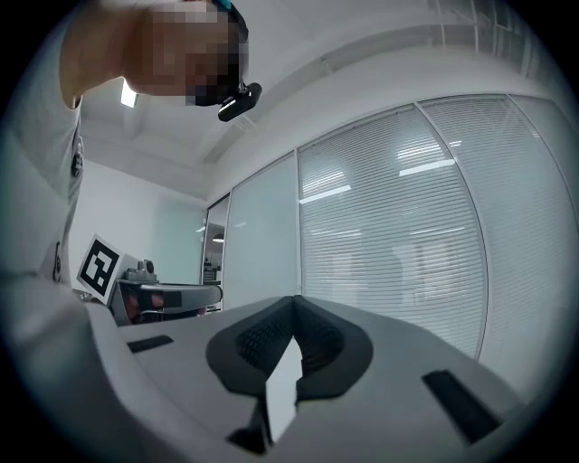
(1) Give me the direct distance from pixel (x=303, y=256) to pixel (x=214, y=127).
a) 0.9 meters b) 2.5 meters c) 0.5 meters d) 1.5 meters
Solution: b
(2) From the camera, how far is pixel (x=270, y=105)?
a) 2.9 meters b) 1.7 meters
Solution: b
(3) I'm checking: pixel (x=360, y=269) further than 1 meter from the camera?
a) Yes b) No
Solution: b
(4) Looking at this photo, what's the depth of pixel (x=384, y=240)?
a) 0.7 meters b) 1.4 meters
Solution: a
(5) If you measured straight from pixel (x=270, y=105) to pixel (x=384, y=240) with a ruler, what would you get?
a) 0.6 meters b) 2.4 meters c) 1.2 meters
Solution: b
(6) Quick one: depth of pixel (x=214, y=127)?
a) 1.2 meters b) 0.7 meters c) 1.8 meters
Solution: c
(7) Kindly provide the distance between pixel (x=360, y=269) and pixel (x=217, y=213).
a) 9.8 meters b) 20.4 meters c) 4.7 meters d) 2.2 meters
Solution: d
